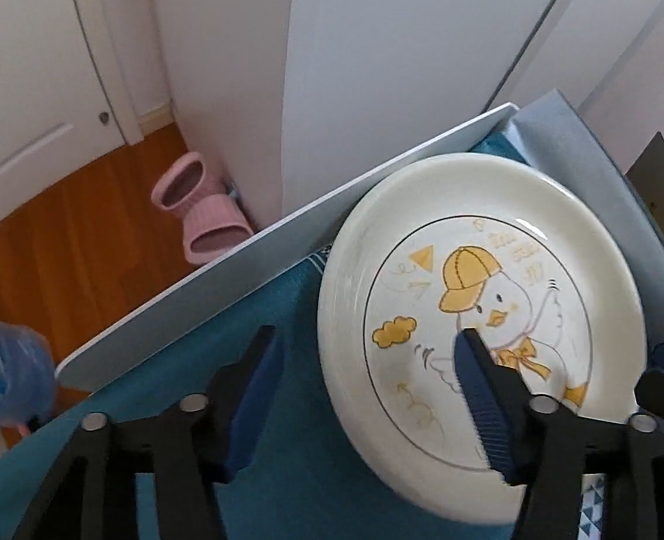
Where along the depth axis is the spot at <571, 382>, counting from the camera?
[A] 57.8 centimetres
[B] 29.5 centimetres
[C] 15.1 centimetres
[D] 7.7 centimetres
[C]
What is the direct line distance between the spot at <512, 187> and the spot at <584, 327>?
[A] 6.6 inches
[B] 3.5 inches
[B]
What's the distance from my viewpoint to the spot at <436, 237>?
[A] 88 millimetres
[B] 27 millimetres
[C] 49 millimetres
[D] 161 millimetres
[D]
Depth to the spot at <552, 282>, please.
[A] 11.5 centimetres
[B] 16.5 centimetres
[B]
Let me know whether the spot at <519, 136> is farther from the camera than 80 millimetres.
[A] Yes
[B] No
[A]
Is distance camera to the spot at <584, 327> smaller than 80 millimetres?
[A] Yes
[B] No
[B]
